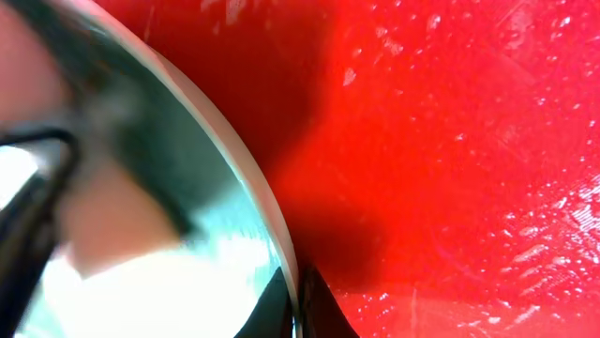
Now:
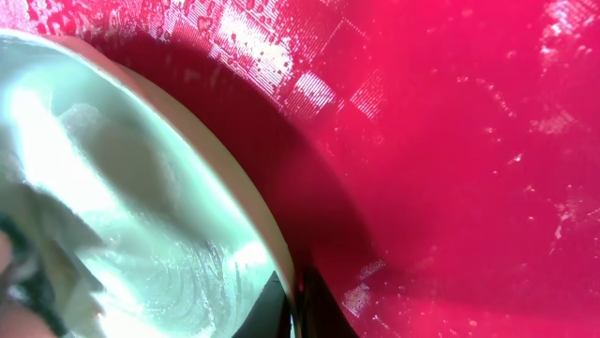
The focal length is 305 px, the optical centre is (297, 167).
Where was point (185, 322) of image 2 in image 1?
out of view
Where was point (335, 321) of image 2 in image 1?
on the gripper
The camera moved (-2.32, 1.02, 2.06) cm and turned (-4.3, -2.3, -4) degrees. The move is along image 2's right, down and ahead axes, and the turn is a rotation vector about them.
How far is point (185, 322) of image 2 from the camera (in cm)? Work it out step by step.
In image 1: out of view, so can't triangulate
Estimated depth ≈ 12.2 cm
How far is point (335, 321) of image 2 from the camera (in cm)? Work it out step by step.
In image 1: it moves with the camera, so can't triangulate
Estimated depth ≈ 6.1 cm
